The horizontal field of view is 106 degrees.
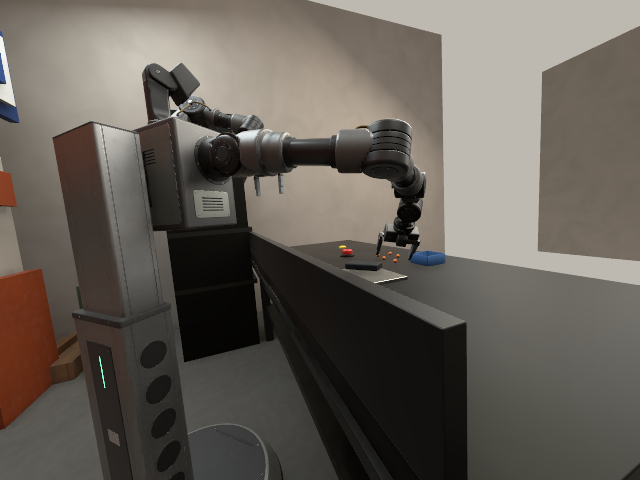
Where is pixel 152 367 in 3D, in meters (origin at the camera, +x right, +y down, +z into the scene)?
(-0.402, 0.306, 0.579)

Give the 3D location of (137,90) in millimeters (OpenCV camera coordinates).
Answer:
(-1749, -1432, 2313)

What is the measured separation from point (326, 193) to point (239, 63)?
169.2 cm

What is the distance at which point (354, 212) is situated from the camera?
10.648ft

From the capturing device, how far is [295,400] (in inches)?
57.38

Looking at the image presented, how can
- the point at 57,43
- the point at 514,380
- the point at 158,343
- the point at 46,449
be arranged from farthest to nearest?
the point at 57,43 > the point at 46,449 > the point at 158,343 > the point at 514,380

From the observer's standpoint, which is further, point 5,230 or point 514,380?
point 5,230

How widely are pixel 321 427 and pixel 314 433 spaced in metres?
0.458

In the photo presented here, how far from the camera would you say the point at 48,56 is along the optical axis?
2.076 meters

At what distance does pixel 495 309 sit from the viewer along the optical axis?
64.3cm

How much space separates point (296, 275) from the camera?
2.160 feet

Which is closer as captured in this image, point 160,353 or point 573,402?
point 573,402

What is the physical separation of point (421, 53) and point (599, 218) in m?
4.236

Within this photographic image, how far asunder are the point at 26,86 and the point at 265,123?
199.2 centimetres

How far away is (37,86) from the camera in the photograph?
6.776ft

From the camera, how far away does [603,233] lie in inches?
166.35

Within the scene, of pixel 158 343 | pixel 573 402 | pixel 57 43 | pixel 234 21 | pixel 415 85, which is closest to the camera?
pixel 573 402

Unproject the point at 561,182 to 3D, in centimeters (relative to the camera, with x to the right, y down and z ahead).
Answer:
(468.2, -111.5, 468.0)

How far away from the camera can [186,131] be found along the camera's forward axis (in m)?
0.594

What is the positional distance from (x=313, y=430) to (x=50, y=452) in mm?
1339

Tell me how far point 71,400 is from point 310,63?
3.750 meters

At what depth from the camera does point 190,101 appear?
0.932m

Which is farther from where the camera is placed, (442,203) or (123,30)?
(442,203)
